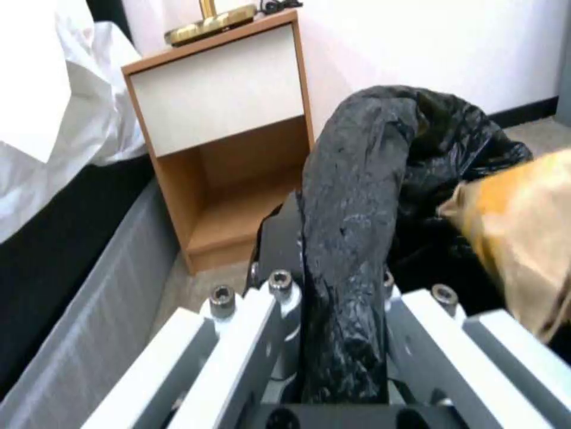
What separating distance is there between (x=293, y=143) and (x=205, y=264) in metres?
0.436

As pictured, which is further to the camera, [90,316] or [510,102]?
[510,102]

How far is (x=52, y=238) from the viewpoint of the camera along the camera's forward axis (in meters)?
0.514

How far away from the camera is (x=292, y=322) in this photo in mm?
92

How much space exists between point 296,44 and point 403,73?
50.3 cm

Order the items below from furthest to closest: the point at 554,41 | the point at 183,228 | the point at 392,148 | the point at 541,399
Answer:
the point at 554,41
the point at 183,228
the point at 392,148
the point at 541,399

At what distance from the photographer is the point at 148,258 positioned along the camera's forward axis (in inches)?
29.48

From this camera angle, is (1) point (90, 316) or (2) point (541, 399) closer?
(2) point (541, 399)

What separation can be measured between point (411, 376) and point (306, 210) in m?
0.056

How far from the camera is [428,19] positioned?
0.903 meters

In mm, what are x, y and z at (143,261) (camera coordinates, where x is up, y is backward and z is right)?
(-90, -722, -354)

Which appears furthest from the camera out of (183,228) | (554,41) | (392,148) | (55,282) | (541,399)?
(554,41)

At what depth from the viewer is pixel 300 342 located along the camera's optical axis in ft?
0.316

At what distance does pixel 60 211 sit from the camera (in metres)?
0.537

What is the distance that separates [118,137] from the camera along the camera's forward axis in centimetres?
69.4

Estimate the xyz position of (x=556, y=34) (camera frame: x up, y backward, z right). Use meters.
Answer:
(0.423, -0.919, 0.859)

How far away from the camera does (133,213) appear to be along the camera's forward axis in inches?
29.98

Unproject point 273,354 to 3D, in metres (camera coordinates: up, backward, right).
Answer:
(-0.031, -0.086, -0.004)

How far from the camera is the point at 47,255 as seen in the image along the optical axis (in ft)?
1.631

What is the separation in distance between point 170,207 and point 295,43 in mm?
436

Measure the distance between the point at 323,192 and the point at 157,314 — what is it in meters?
0.750

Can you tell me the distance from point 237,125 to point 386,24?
0.565m

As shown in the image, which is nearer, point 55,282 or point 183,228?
point 55,282
